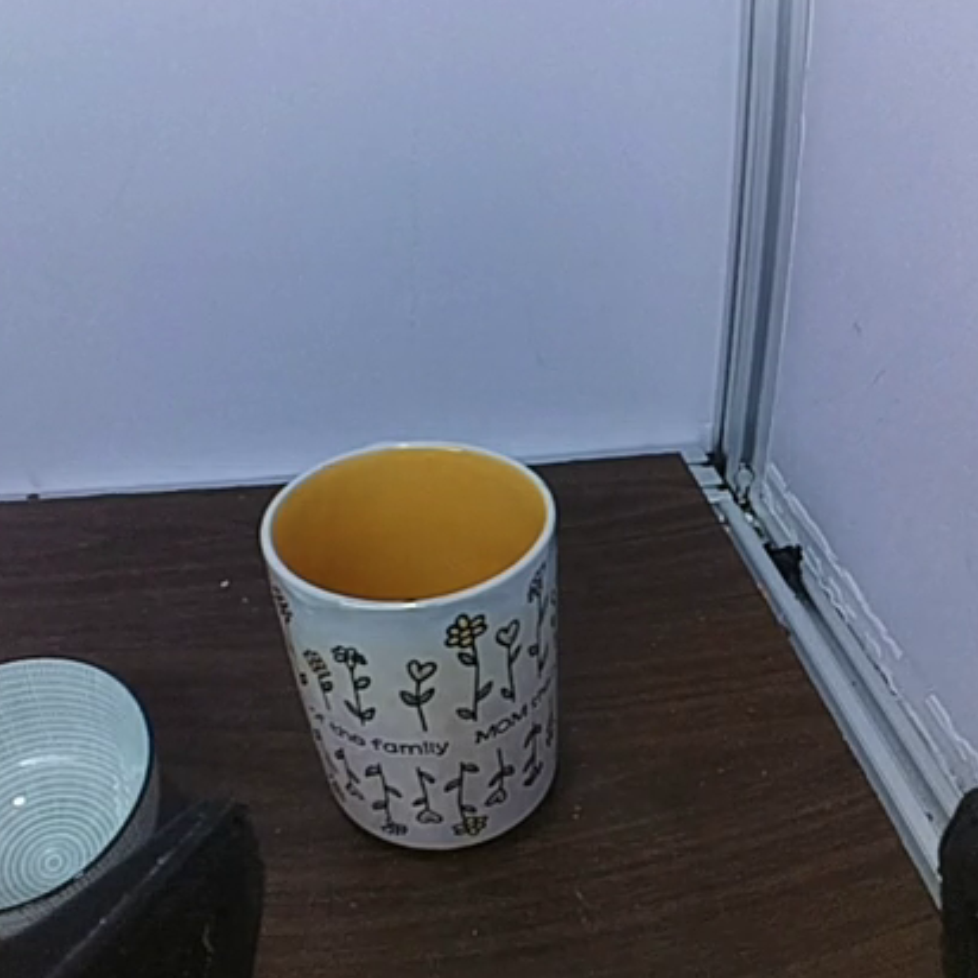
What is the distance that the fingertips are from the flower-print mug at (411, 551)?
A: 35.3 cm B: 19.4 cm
B
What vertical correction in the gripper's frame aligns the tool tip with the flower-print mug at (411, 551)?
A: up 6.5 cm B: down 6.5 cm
B
